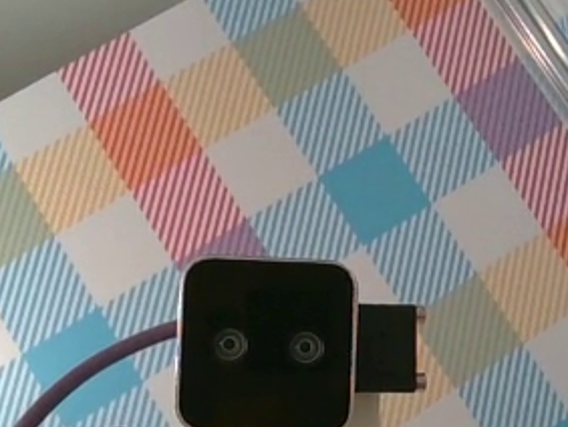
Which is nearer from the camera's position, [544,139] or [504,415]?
[504,415]

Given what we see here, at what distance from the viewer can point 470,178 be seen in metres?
0.845

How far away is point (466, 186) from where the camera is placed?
84.3 cm

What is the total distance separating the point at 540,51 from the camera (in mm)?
859

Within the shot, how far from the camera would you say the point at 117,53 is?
2.832ft

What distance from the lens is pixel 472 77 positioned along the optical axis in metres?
0.870

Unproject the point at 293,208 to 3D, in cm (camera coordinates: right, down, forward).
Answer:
(1.0, -0.4, 83.1)

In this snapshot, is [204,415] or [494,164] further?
[494,164]

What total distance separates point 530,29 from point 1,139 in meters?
0.573

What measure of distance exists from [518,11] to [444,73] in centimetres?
10.4

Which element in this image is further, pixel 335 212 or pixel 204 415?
pixel 335 212

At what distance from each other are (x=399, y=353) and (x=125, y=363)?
2.071 ft

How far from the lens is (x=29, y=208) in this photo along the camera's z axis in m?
0.822

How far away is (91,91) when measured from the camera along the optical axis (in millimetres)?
853

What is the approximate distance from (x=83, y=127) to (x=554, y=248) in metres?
0.512

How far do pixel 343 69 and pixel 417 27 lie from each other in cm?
9.7

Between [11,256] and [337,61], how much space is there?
397 mm

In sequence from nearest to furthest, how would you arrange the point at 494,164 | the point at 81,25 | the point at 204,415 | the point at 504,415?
the point at 204,415, the point at 504,415, the point at 494,164, the point at 81,25

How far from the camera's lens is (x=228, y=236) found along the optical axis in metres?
0.821

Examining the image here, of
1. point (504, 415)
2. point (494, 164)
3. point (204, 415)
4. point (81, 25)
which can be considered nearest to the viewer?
point (204, 415)

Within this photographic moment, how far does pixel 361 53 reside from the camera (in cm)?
87.3

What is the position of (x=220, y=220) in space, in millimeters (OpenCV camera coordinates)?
(-65, 8, 825)

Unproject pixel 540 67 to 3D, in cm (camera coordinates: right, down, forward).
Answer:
(28.1, -15.9, 86.6)
